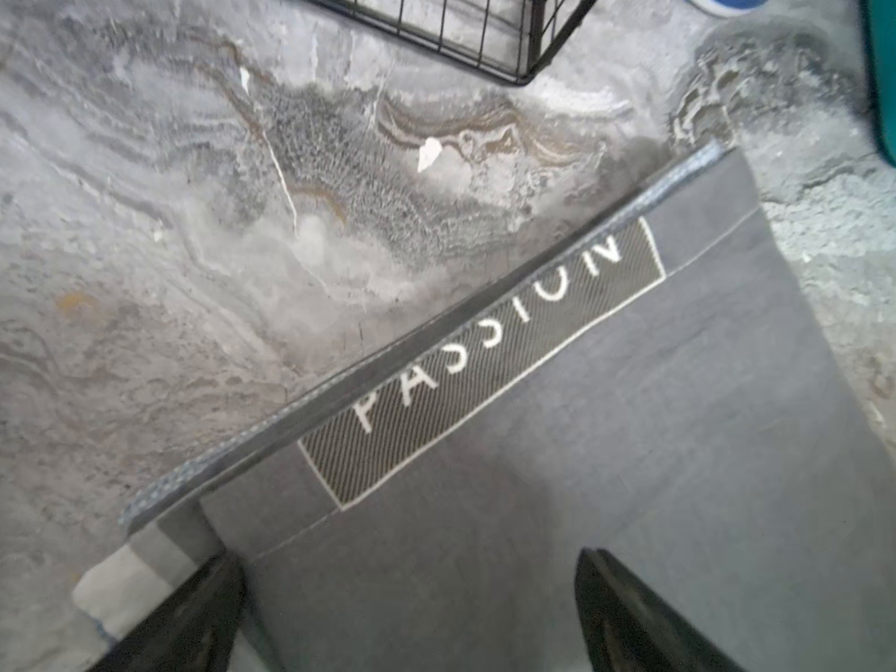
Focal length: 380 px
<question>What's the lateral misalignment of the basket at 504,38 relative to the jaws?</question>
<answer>3.4 centimeters right</answer>
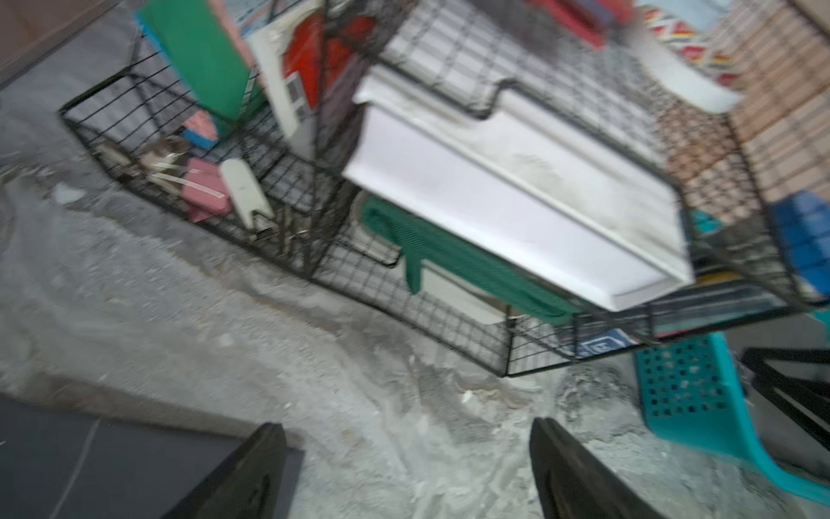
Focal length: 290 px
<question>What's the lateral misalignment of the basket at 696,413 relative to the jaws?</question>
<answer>26.3 centimeters right</answer>
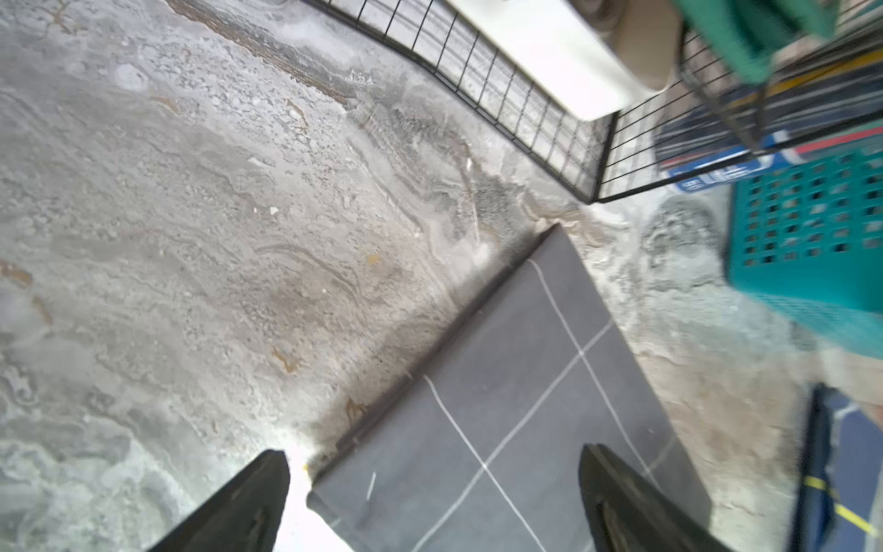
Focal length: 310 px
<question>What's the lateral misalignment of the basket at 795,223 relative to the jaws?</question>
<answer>28.0 centimeters right</answer>
